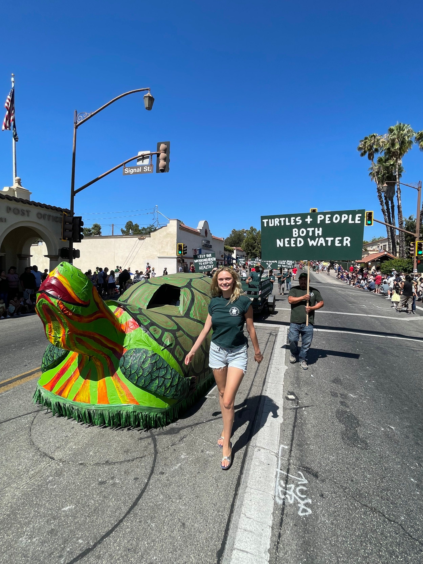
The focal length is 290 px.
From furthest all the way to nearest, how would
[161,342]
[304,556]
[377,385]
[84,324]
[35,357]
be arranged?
[35,357]
[377,385]
[161,342]
[84,324]
[304,556]

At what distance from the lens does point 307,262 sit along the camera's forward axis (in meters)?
5.81

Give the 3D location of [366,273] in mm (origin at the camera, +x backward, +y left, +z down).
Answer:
(-29922, -15993, -873)

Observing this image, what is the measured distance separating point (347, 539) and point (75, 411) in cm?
266

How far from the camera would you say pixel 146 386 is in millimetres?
2877

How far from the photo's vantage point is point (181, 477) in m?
2.44

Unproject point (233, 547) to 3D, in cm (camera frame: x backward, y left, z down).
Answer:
(-186, -14, 170)

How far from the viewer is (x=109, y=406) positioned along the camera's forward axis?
2947 millimetres

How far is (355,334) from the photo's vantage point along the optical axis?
786 centimetres

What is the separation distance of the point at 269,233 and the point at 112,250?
2462 cm

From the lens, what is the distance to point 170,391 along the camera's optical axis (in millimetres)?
2973

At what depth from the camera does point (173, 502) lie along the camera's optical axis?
86.0 inches

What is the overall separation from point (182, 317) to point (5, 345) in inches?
195

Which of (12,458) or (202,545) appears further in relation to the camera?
(12,458)

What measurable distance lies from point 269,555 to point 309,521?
0.40 m

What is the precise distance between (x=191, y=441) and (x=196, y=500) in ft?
2.39

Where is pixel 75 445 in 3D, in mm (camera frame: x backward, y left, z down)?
(-2820, 1323, 1592)

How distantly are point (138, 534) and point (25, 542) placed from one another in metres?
0.72

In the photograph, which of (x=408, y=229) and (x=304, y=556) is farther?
(x=408, y=229)

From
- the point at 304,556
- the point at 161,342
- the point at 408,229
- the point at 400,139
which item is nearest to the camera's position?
the point at 304,556

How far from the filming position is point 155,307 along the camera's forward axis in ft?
14.8

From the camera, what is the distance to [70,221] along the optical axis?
11672 millimetres

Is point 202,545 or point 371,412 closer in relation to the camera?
point 202,545
